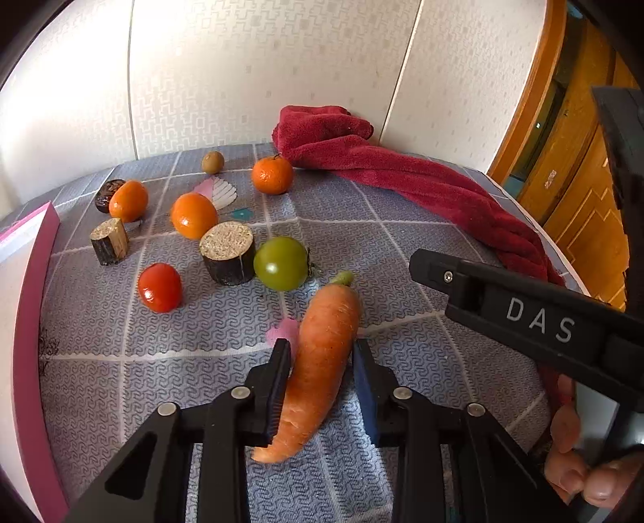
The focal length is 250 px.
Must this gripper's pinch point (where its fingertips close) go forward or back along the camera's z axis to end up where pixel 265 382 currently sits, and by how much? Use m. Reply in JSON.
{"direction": "back", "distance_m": 0.049}

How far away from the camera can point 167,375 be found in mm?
107

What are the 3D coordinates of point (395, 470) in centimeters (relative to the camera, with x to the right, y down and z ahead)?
(3.8, 9.6, 9.4)

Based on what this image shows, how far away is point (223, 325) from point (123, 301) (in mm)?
76

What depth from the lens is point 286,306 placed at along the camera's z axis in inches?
5.85

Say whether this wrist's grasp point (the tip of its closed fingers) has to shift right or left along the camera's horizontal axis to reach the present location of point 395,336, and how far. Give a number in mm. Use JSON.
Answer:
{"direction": "right", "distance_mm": 48}

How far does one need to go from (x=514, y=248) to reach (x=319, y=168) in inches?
9.21

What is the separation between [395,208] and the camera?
9.70 inches

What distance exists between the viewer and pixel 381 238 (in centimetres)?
20.8

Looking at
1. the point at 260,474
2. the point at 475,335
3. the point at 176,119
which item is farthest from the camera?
the point at 176,119

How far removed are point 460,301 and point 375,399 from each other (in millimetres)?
41

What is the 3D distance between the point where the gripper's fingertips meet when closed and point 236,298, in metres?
0.058

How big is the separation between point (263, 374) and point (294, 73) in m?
0.349

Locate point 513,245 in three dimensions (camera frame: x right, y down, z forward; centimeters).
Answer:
(21.0, -3.8, 20.6)

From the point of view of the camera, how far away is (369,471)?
0.094 metres

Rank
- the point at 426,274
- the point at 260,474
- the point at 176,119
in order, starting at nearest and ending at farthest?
the point at 260,474 < the point at 426,274 < the point at 176,119

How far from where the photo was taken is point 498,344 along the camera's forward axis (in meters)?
0.154

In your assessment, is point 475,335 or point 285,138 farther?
point 285,138

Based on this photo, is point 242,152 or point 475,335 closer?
point 475,335

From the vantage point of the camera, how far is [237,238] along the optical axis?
0.142 metres

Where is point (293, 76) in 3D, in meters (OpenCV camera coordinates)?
(-0.036, -0.273, 0.246)

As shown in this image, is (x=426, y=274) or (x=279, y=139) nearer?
(x=426, y=274)

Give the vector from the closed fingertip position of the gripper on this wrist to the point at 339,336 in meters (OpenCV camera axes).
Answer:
(0.009, -0.010, -0.023)

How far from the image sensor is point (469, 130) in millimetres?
381

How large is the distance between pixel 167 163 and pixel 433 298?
0.328 meters

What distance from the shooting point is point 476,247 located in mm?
235

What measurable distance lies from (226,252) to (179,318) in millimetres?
49
